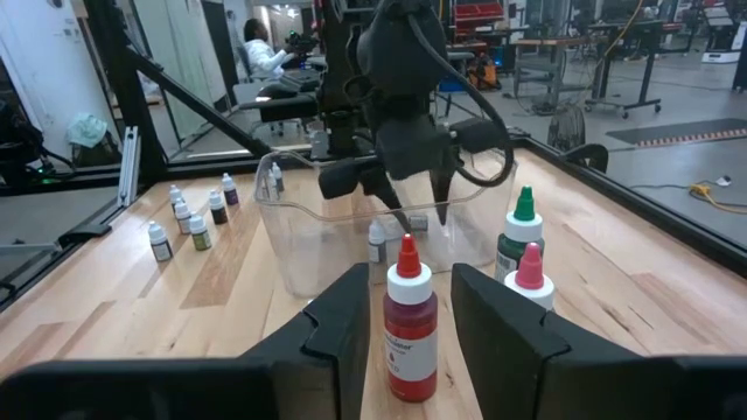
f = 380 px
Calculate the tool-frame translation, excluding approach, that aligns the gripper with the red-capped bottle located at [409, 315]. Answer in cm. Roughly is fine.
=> Right: 1 centimetre, then down: 8 centimetres.
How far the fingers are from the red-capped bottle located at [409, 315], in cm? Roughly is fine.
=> 12 centimetres.
